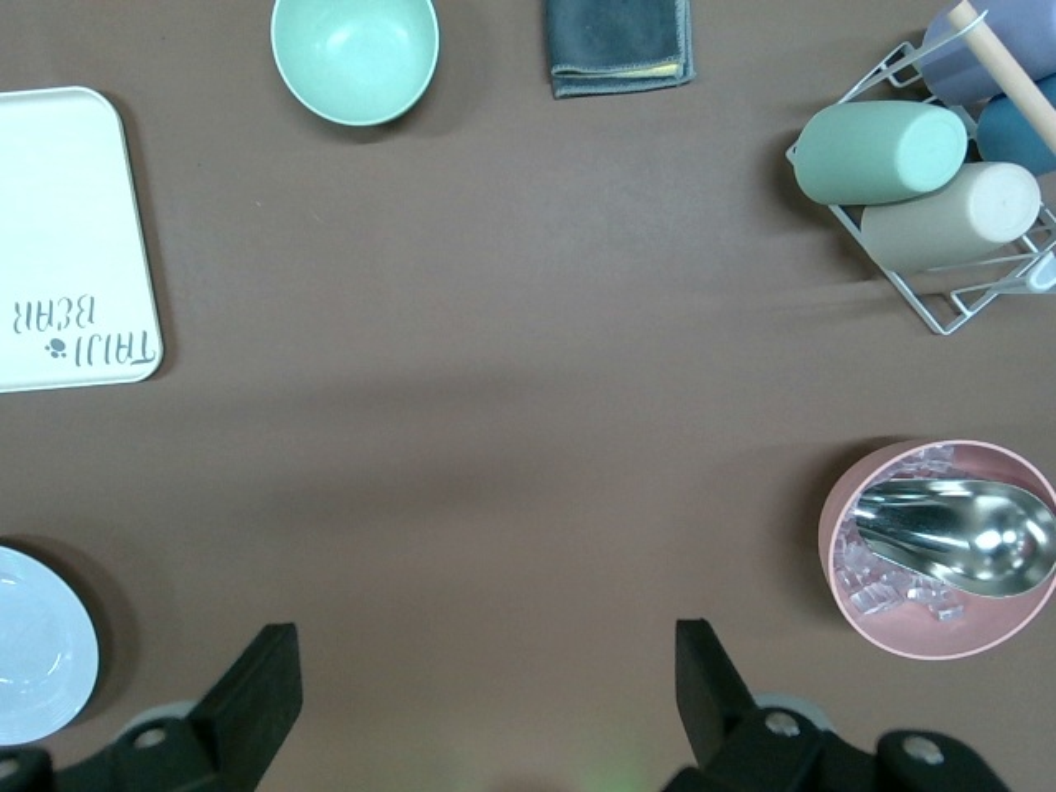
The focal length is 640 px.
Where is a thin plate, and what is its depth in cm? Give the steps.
Location: (78, 314)
Edge pixels: (80, 88), (80, 385)
Apparent span = 385 - 88 = 297 px
True span: about 27.2 cm
Distance from the camera = focal length * true span / apparent span = 640 * 27.2 / 297 = 58.6 cm
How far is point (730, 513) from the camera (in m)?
0.626
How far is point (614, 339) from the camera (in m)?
0.597
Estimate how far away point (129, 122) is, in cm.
57.3
